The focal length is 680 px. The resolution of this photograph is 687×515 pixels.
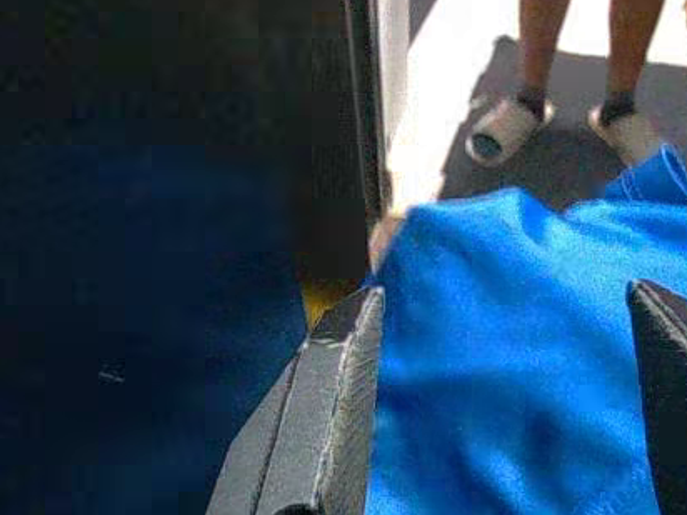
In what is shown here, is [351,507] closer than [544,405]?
Yes

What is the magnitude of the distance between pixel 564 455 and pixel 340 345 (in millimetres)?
82

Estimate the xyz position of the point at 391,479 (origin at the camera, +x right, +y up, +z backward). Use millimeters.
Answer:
(13, -59, -184)

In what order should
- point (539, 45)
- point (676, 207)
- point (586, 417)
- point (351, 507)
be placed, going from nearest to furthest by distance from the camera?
1. point (351, 507)
2. point (586, 417)
3. point (676, 207)
4. point (539, 45)

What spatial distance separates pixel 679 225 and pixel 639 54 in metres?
1.158

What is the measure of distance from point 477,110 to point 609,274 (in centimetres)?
130.5

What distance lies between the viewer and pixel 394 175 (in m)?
1.219

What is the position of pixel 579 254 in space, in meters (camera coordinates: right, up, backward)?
(0.060, 0.001, -0.168)

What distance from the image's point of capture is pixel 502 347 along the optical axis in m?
0.167

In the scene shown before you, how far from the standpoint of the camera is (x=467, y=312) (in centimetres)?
18.2

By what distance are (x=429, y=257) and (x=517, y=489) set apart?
0.246 feet

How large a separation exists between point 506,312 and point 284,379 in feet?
0.319

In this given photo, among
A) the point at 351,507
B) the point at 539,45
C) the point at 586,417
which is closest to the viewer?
the point at 351,507

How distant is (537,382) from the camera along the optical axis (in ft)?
0.515

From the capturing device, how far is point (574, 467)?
145mm

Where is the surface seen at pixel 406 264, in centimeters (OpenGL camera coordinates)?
(2.0, -0.2, -21.3)

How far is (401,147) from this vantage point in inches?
48.75

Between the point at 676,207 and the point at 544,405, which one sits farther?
the point at 676,207

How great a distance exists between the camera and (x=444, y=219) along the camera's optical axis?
8.08 inches

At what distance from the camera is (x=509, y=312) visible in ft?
0.562

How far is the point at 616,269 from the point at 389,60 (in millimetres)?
970

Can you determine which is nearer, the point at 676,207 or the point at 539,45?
the point at 676,207

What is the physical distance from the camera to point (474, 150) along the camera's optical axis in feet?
4.201
